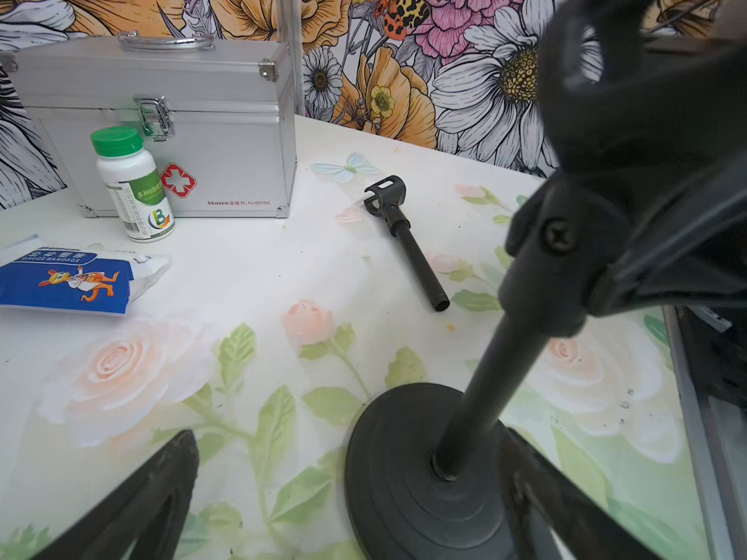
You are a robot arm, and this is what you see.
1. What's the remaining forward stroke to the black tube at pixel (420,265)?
23.3 cm.
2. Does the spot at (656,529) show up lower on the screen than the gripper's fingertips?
Yes.
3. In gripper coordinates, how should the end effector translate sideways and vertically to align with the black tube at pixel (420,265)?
7.3 cm to the right and 5.5 cm down.
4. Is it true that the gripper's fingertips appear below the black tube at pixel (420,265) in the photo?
Yes.
